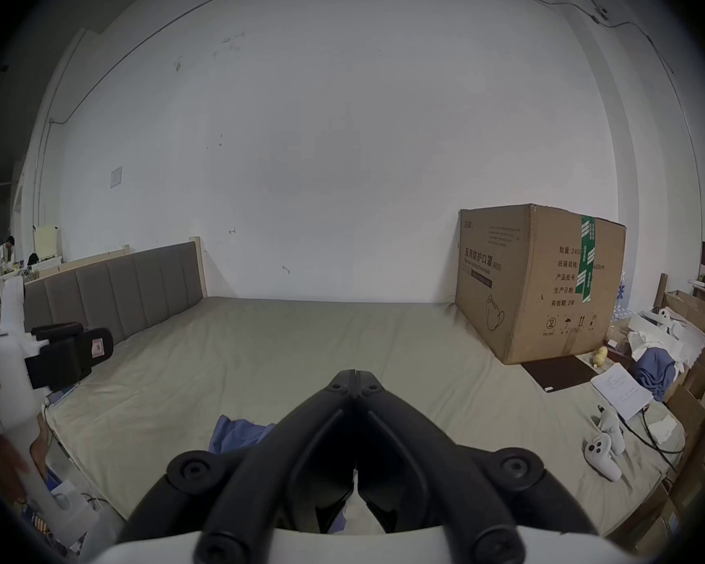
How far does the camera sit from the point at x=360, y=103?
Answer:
approx. 98.2 centimeters
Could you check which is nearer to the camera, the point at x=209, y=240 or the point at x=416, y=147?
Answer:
the point at x=416, y=147
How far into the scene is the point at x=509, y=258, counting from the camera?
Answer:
approx. 62.7 centimeters
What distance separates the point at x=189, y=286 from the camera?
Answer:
approx. 115.4 centimeters
